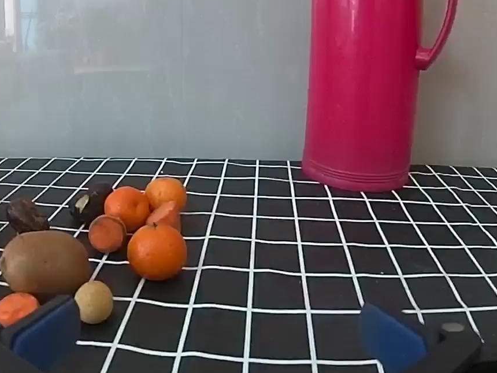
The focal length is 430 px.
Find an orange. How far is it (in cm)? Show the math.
Location: (156, 253)
Endpoints: (127, 251), (186, 251)
Size in pixels = 186 − 127 = 59 px
Real size ≈ 4.2 cm
Depth = focal length × real size ÷ size in pixels = 430 × 4.2 ÷ 59 = 30.6 cm
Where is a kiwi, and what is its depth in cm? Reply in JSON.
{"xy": [37, 261], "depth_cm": 25.4}
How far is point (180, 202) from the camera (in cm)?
38.2
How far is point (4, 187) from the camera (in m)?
0.47
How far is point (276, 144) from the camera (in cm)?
57.4
